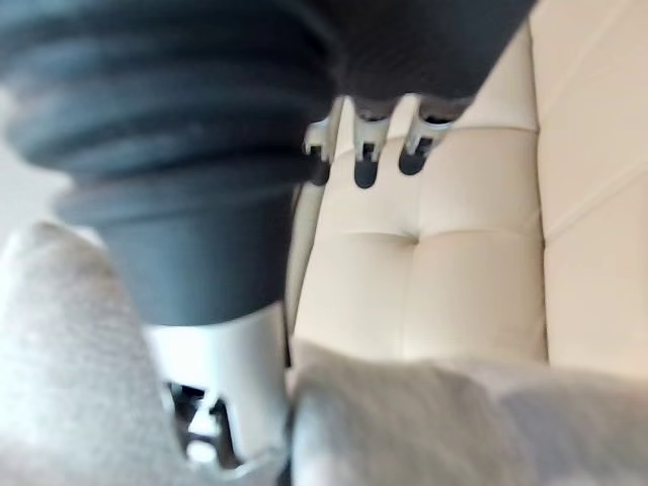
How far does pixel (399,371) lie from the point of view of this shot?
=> Estimated at 0.090m.
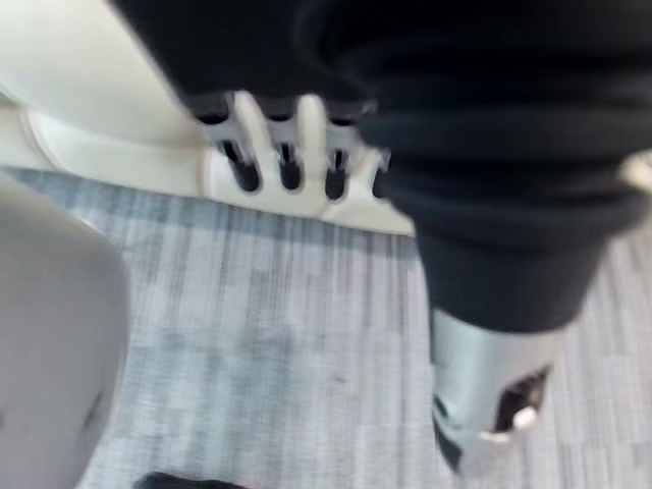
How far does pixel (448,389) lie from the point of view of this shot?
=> Estimated at 0.072m.
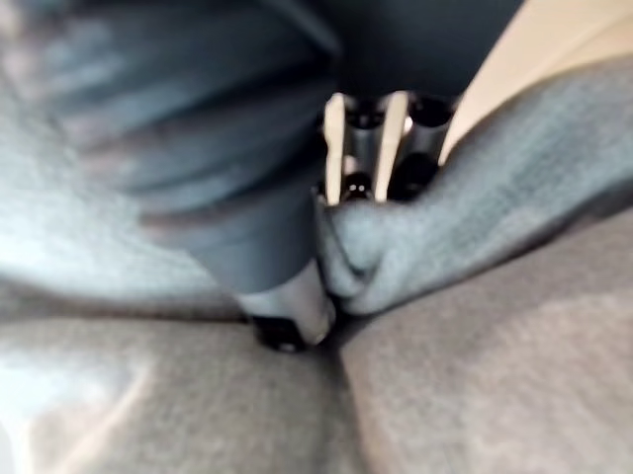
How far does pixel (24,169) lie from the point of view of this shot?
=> Estimated at 0.072m.
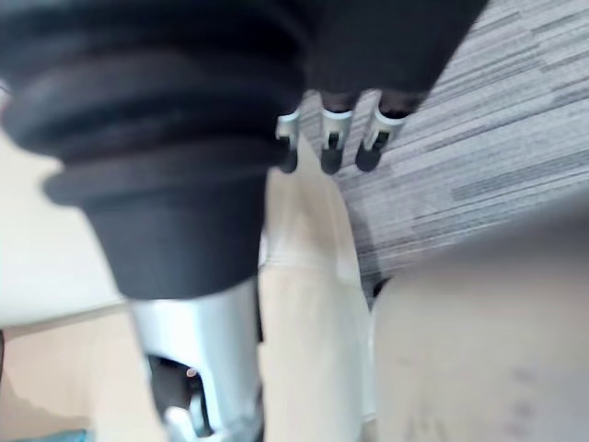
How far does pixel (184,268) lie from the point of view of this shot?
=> Estimated at 0.057m.
